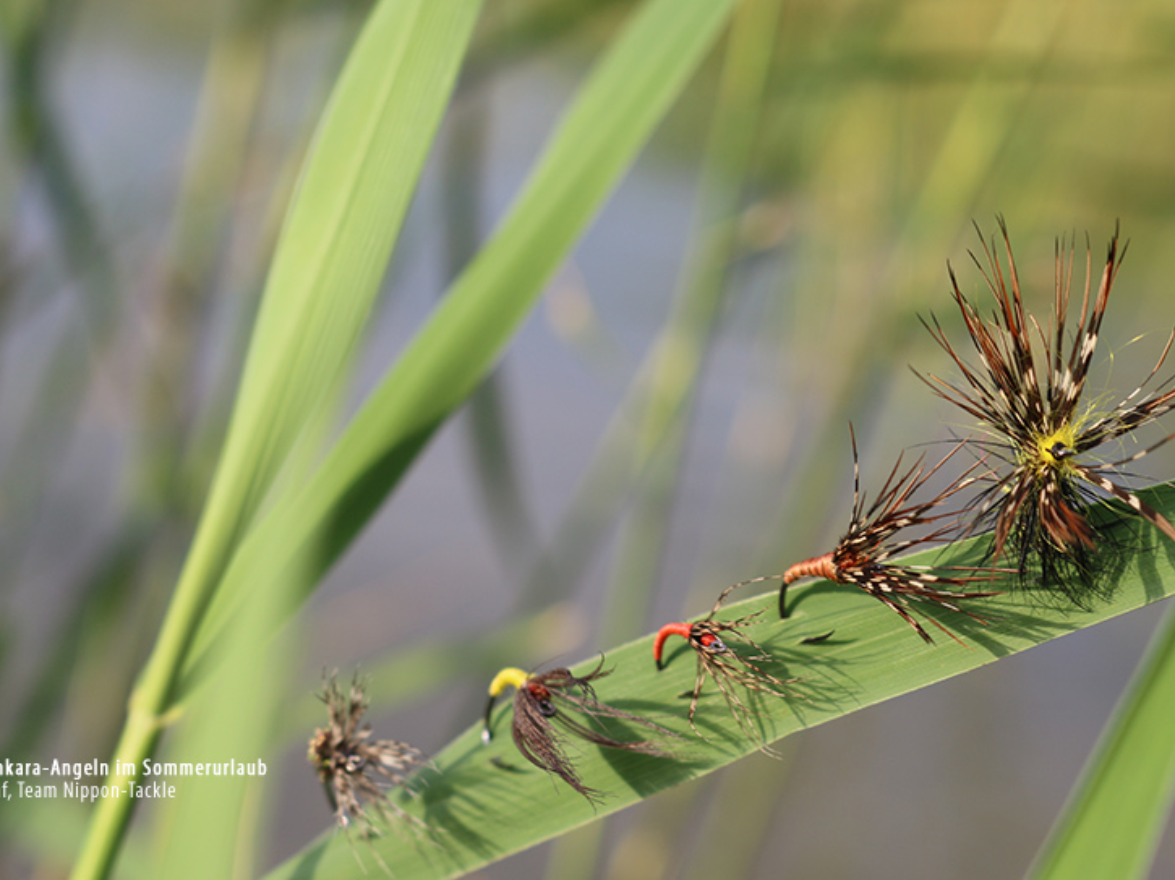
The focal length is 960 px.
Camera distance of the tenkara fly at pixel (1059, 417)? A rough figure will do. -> Approx. 9 centimeters
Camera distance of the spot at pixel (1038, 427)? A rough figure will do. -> Approx. 9 centimeters
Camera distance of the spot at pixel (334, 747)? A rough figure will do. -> Approx. 10 centimeters
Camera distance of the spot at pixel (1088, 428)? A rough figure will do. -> Approx. 9 centimeters
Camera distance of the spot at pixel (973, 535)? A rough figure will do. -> Approx. 9 centimeters
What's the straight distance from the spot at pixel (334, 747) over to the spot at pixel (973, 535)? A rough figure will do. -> Approx. 6 centimeters
